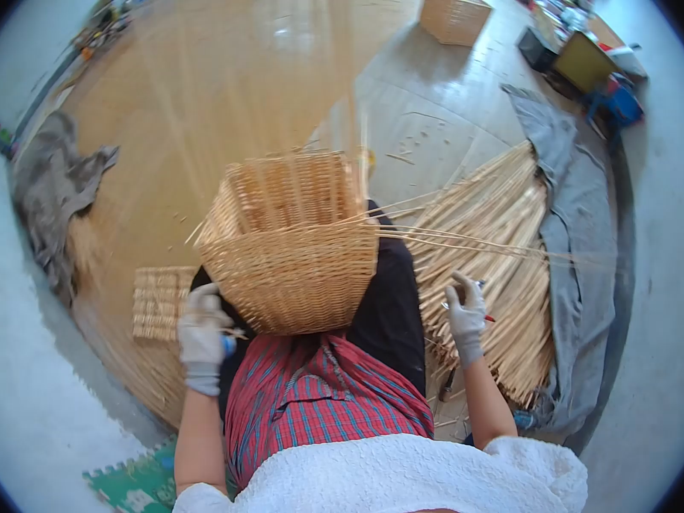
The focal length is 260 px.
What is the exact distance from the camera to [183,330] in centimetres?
32.7

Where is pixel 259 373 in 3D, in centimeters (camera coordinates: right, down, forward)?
(-16.4, 23.5, 47.3)

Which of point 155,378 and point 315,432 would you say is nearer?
point 315,432

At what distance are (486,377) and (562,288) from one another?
71.2 cm

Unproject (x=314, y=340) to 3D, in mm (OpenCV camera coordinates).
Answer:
(-72, 226, 683)

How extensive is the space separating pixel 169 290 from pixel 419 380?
2.860 feet

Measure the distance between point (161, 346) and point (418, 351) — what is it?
876mm

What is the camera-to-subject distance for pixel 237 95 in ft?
3.627

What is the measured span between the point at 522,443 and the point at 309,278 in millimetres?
478

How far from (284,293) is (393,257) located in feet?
0.779

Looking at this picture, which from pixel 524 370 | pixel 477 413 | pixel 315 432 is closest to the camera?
pixel 315 432

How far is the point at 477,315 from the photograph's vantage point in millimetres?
456

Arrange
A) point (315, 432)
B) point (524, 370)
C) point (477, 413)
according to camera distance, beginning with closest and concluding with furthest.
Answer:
point (315, 432), point (477, 413), point (524, 370)

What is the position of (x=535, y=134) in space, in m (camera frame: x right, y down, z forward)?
(0.970, -0.609, 0.946)

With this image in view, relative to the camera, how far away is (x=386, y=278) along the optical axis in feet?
1.676

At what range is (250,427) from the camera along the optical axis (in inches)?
15.65

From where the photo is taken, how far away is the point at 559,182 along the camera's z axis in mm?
856

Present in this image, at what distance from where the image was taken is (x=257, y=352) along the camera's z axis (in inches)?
19.63

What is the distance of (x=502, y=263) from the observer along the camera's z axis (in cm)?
81.7

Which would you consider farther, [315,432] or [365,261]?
[365,261]

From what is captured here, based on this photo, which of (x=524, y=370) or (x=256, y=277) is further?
(x=524, y=370)

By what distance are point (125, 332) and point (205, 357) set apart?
80.7cm

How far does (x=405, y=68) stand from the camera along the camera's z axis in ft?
3.289
